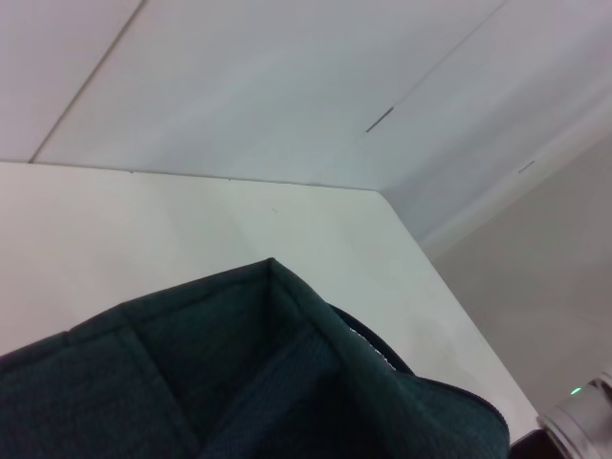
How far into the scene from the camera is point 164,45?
0.390 meters

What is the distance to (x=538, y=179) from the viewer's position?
136.8 cm

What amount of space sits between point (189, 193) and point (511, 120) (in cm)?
58.3

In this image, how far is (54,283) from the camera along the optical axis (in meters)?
0.372

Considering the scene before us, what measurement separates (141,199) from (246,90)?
0.126m

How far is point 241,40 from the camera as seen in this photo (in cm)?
42.3

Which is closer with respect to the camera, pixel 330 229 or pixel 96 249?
pixel 96 249

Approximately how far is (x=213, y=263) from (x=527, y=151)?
2.720 ft

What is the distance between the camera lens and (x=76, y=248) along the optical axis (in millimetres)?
404

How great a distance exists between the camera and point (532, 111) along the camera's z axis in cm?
92.6

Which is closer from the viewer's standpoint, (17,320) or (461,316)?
(17,320)

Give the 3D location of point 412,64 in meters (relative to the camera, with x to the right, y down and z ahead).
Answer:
(0.113, -0.169, 0.590)

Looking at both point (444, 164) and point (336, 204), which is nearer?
point (336, 204)

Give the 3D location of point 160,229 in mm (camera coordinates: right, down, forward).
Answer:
(-115, -3, 480)

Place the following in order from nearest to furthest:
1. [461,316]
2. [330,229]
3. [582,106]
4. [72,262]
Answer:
1. [72,262]
2. [330,229]
3. [461,316]
4. [582,106]

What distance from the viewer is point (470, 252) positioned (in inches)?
59.18

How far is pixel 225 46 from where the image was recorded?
42.1cm

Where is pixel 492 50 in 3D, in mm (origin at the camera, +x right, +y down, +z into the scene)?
(216, -204, 659)

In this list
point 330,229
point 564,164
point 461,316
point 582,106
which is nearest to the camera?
point 330,229

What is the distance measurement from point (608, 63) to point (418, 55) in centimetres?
49.8

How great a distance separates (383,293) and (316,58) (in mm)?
320

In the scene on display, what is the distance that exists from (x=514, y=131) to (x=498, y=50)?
1.108 ft

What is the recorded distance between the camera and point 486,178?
3.776ft
